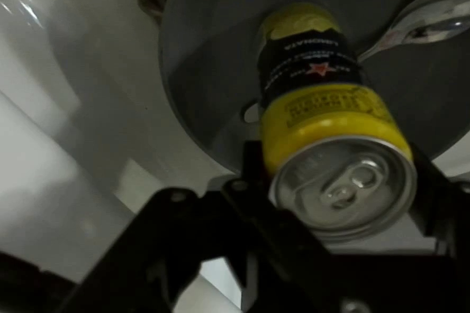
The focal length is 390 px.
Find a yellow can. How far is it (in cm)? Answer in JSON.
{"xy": [323, 86], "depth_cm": 15.0}
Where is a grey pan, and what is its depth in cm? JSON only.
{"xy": [434, 86], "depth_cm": 26.7}
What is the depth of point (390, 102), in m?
0.29
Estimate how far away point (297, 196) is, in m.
0.14
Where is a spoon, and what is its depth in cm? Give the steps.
Pixel: (439, 19)
Edge pixels: (412, 2), (427, 43)
Size in the image = √((427 − 412)² + (43 − 2)²) = 44 px
Actual size ≈ 2.9 cm
Depth = focal length × actual size ÷ size in the image = 390 × 2.9 ÷ 44 = 25.7 cm
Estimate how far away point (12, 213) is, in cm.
17.8
